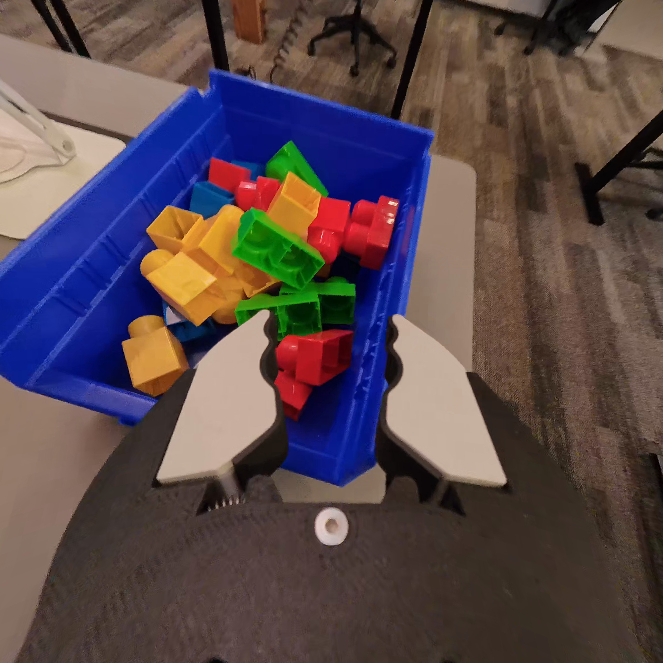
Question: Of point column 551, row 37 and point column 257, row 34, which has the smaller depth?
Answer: Point column 257, row 34.

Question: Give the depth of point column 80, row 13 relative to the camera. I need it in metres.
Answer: 1.9 metres.

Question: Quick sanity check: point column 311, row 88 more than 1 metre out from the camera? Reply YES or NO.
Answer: YES.

